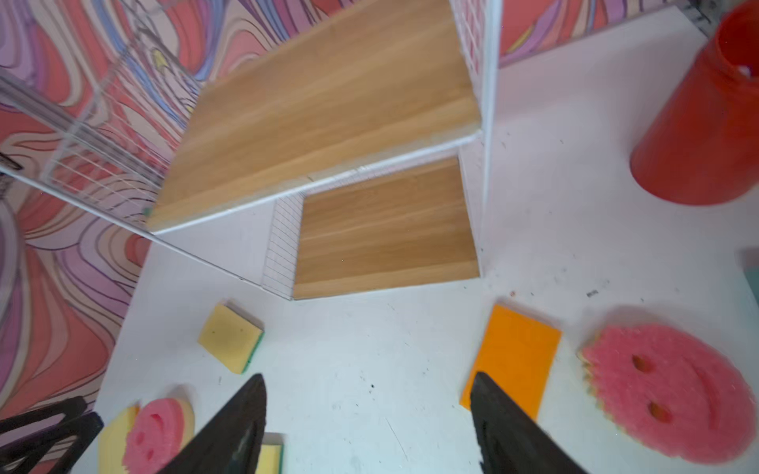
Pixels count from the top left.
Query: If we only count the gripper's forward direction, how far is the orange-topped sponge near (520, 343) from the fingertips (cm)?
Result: 16 cm
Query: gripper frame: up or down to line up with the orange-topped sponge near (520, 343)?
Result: down
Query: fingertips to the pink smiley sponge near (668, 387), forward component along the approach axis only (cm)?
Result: 9 cm
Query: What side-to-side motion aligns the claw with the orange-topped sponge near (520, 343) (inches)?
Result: right: 7 in
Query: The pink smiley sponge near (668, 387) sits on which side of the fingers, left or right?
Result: right
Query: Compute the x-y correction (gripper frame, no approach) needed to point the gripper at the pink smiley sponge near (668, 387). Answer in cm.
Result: right: 26 cm and down: 12 cm
